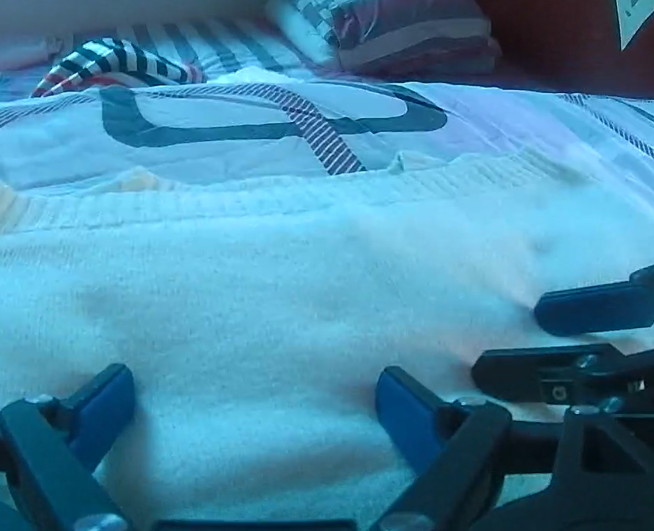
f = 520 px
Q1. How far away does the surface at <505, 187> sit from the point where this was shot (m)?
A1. Around 0.295 m.

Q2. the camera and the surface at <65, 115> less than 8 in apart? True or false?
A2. False.

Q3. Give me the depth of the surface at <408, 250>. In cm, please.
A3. Around 23.0 cm.

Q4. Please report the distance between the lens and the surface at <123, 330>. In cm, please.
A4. Around 17.0 cm.

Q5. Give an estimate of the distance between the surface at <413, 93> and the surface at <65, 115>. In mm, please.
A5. Around 273 mm.

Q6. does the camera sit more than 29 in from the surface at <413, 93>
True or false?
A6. False.

